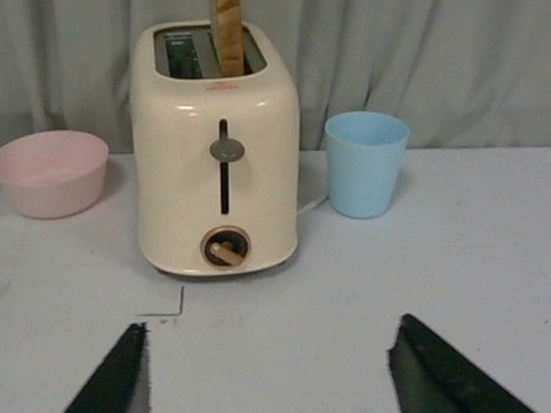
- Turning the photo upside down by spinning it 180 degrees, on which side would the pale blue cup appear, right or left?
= left
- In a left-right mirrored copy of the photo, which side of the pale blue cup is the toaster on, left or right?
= right
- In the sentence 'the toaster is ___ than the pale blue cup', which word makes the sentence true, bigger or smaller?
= bigger
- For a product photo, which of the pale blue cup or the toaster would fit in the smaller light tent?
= the pale blue cup
